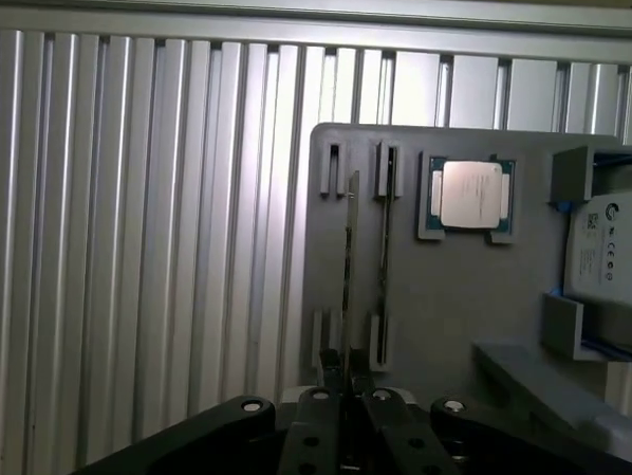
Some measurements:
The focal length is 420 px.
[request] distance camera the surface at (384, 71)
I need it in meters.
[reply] 0.287m
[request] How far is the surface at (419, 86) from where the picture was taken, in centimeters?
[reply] 28.4cm
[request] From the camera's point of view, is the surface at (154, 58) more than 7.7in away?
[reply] yes
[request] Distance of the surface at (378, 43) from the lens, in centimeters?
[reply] 28.4cm
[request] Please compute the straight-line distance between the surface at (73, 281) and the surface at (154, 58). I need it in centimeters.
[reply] 16.9cm
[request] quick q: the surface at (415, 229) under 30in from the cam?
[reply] yes
